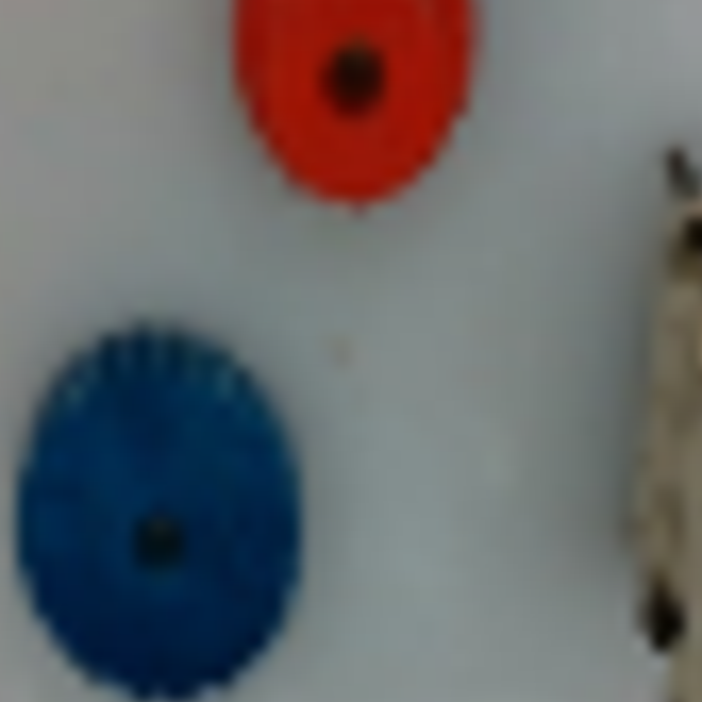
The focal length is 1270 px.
So how far away from us is the oven @ (361,448) in this picture? (in millimeters)
Don't guess: give "n/a" if it isn't shown.
n/a
Point to the pouch. Don't guess: give "n/a" if it isn't shown.
n/a
